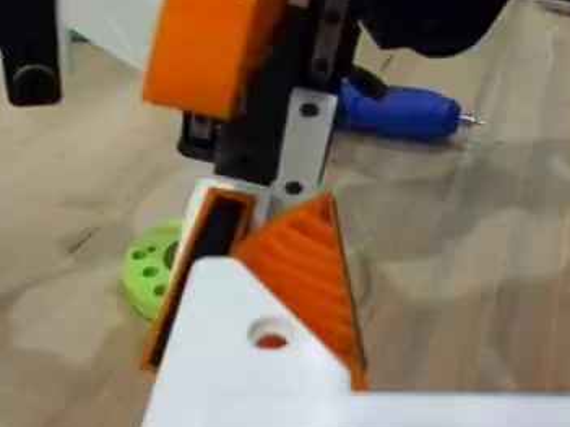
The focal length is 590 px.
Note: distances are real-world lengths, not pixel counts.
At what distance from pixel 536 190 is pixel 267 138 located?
314 millimetres

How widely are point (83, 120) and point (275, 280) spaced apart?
19.32 inches

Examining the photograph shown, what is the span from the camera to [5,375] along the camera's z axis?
0.347m

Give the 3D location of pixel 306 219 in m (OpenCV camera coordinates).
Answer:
(0.006, 0.002, 0.150)

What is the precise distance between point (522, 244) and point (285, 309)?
350 mm

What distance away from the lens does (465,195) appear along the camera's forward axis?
0.465 metres

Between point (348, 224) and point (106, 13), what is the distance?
0.785 ft

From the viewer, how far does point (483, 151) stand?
0.516 m

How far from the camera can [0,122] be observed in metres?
0.571

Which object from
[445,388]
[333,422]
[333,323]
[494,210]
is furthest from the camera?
[494,210]

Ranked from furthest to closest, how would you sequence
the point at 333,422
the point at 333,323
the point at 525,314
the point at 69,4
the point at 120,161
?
the point at 120,161 → the point at 525,314 → the point at 69,4 → the point at 333,323 → the point at 333,422

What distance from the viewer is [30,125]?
56.7cm

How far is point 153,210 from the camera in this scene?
0.462 meters

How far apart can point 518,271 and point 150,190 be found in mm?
286

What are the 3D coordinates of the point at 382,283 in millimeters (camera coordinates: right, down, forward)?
(65, 46, 391)

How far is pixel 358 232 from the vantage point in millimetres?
432

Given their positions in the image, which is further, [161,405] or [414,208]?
[414,208]

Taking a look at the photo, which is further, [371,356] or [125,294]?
[125,294]

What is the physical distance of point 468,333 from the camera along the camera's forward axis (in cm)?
35.6

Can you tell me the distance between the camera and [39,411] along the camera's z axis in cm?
32.8

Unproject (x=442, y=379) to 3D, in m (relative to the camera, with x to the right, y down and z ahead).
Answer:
(0.089, 0.093, 0.330)

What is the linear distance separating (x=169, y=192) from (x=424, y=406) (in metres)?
0.410

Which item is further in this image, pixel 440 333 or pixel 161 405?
pixel 440 333
